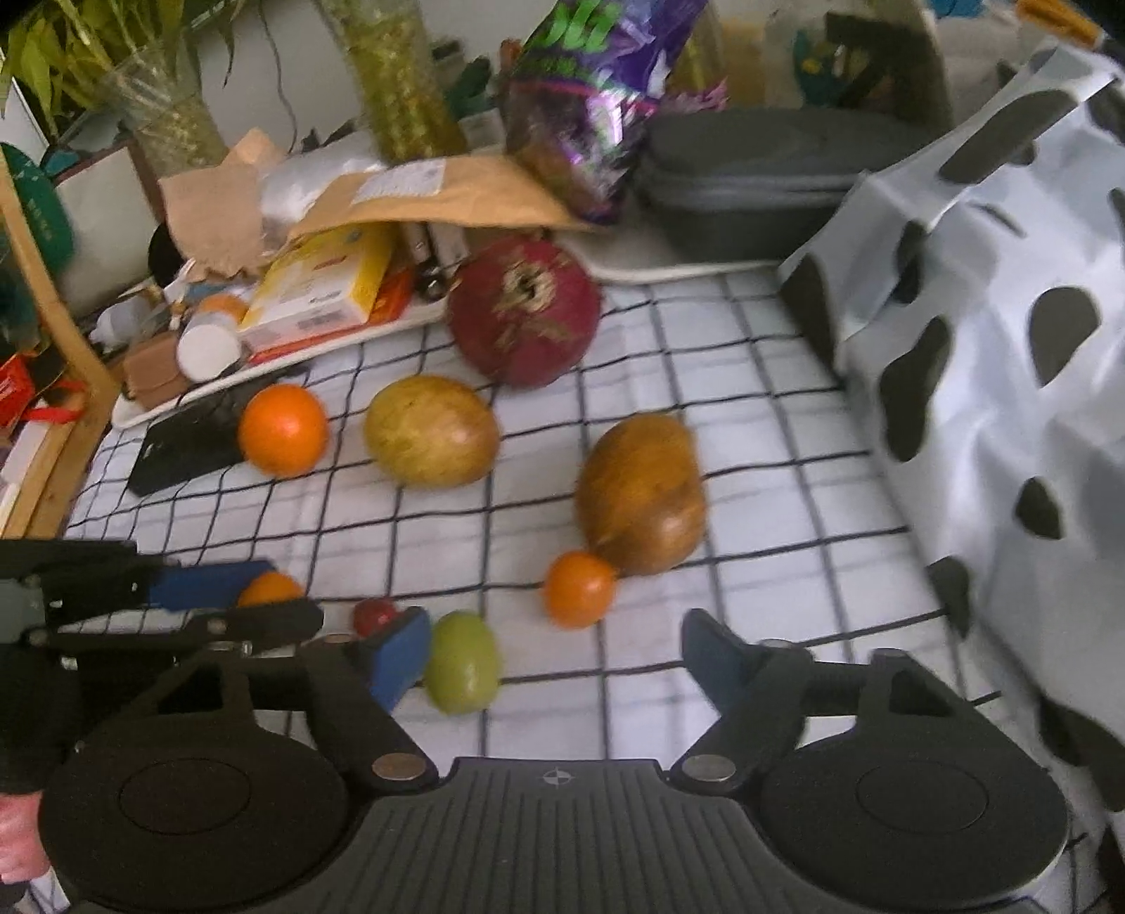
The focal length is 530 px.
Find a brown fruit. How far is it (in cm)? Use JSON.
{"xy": [638, 503], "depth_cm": 18.0}
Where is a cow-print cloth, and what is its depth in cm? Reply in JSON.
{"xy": [962, 290], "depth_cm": 15.6}
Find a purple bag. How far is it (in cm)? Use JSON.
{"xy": [588, 77], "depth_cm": 25.0}
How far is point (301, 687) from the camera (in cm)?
7.7
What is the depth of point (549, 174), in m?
0.302
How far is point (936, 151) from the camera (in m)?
0.166
